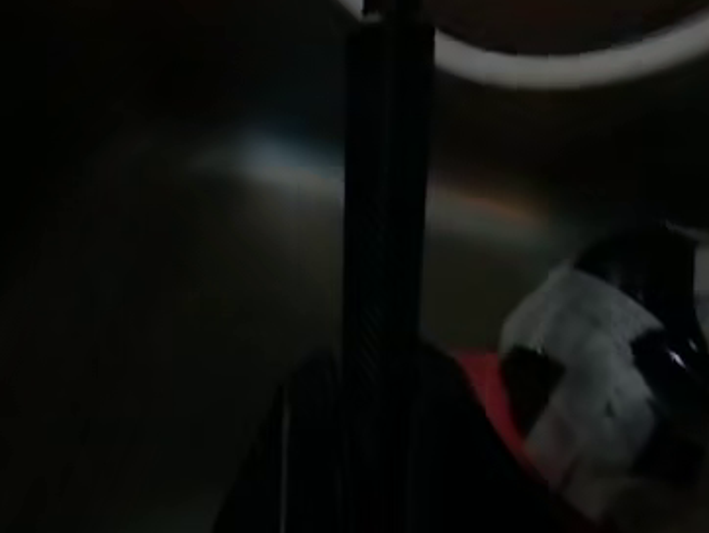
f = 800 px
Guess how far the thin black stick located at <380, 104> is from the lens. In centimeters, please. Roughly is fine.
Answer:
8cm.
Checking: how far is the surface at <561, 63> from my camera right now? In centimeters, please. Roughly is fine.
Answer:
26cm.
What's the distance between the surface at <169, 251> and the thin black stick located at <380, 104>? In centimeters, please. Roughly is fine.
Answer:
25cm.
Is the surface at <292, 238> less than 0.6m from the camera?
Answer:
Yes.
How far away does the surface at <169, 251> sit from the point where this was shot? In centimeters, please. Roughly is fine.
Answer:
32cm.
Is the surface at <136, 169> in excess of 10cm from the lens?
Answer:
Yes.
